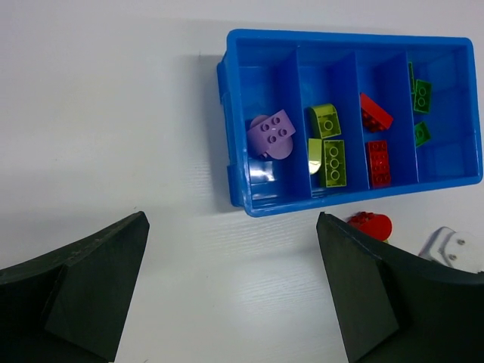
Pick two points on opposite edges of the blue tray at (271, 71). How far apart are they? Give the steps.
Real size ≈ 19.4 cm
Opposite edges: (342, 34), (359, 200)
Apparent size = √((359 - 342)² + (200 - 34)²) = 167 px
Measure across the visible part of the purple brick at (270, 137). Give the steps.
Real size ≈ 4.6 cm
Opposite edges: (269, 154), (272, 116)
Apparent size = √((272 - 269)² + (154 - 116)²) = 38 px
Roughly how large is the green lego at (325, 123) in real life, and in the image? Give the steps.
Real size ≈ 4.5 cm
Opposite edges: (320, 105), (329, 137)
Apparent size = √((329 - 320)² + (137 - 105)²) = 33 px
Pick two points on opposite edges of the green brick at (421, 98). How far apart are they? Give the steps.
Real size ≈ 4.6 cm
Opposite edges: (421, 112), (423, 81)
Apparent size = √((423 - 421)² + (112 - 81)²) = 31 px
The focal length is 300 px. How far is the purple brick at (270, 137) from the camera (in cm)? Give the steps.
Depth = focal length · real size / apparent size = 300 · 4.6 / 38 = 36.3 cm
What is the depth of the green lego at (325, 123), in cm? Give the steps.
Depth = focal length · real size / apparent size = 300 · 4.5 / 33 = 40.9 cm
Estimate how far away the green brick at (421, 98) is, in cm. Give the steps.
Depth = focal length · real size / apparent size = 300 · 4.6 / 31 = 44.5 cm
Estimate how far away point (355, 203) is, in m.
0.44
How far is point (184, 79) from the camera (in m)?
0.37
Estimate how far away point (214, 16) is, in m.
0.38
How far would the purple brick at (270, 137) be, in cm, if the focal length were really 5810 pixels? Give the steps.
Depth = focal length · real size / apparent size = 5810 · 4.6 / 38 = 703.3 cm
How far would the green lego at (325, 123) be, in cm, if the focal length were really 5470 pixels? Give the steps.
Depth = focal length · real size / apparent size = 5470 · 4.5 / 33 = 745.9 cm
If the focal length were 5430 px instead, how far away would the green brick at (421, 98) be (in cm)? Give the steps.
Depth = focal length · real size / apparent size = 5430 · 4.6 / 31 = 805.7 cm
